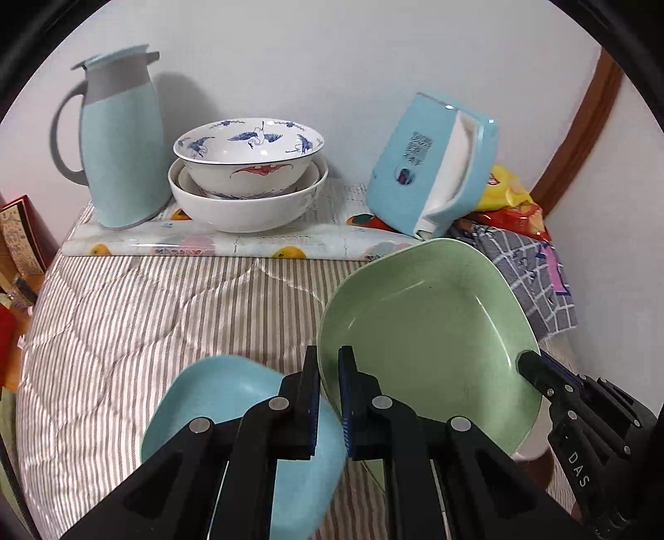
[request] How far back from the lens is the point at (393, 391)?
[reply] 13.8 centimeters
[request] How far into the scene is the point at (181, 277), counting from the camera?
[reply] 24.4 centimeters
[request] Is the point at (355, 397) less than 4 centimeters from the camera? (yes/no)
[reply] no
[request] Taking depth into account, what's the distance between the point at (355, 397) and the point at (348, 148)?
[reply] 40.0 centimeters
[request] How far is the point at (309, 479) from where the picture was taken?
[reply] 15.7 centimeters
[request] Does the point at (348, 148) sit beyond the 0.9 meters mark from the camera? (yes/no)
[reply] no
